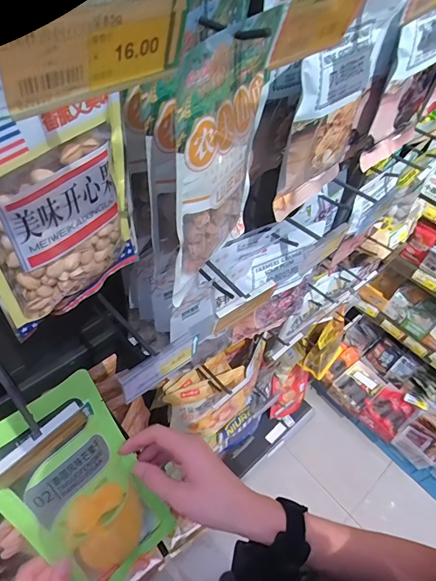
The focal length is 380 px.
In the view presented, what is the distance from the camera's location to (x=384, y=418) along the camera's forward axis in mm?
1538

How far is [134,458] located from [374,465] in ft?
5.037

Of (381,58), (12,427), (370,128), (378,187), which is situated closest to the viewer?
(12,427)

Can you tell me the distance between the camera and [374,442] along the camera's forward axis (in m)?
1.656

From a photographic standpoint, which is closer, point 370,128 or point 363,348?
point 370,128

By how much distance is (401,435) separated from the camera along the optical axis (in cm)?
149.8

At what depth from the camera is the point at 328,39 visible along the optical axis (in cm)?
24.8

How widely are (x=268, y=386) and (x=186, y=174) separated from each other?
952 mm

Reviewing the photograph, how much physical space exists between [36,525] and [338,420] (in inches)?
60.72

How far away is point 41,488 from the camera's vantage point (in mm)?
340

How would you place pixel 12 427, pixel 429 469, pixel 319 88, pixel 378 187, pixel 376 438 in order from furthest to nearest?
pixel 376 438
pixel 429 469
pixel 378 187
pixel 319 88
pixel 12 427

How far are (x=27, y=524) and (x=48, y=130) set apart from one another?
342 mm

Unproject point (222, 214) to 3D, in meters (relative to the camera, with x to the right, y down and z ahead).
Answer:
(0.005, -0.075, 0.376)

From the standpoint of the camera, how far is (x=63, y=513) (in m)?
0.357

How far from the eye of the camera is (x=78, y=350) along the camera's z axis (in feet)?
2.221

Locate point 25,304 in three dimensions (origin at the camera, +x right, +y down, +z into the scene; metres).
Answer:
(-0.155, 0.011, 0.301)

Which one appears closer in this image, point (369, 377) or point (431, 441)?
point (431, 441)

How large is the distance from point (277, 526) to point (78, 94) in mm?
394

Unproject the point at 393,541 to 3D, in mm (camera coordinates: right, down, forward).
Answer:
(183, 263, 397)

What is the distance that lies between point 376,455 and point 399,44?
1.630 meters

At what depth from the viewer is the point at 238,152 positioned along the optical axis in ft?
1.096

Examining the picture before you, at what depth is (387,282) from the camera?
64.34 inches
